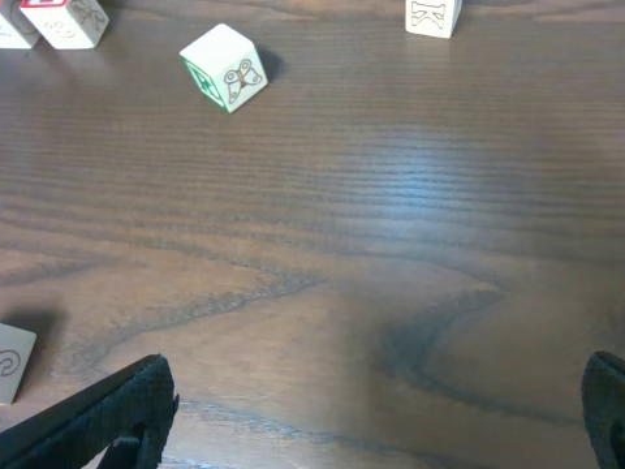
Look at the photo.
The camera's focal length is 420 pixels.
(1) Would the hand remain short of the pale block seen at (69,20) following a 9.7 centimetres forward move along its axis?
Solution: Yes.
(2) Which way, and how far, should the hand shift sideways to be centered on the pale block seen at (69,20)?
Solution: Left by 18.7 centimetres.
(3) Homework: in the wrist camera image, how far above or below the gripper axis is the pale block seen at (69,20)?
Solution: Up by 8.3 centimetres.
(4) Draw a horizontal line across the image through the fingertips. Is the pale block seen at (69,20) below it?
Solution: No.
